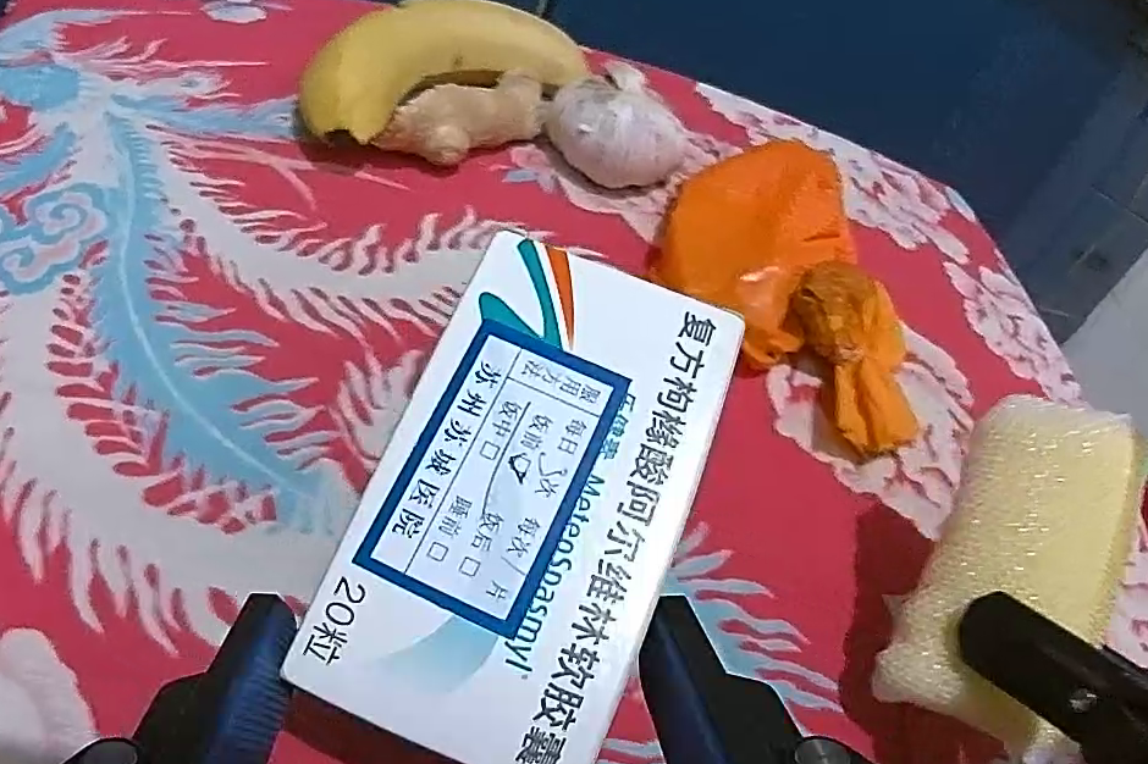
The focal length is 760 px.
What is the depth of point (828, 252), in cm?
23.7
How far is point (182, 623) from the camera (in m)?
0.140
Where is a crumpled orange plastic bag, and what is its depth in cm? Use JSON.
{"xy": [788, 272], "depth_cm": 22.7}
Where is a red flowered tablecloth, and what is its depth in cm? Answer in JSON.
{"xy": [4, 437], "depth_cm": 15.2}
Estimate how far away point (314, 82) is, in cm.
23.3
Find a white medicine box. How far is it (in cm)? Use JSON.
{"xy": [529, 498], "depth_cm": 11.7}
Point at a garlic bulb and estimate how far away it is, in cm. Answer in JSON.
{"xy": [614, 138], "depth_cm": 25.7}
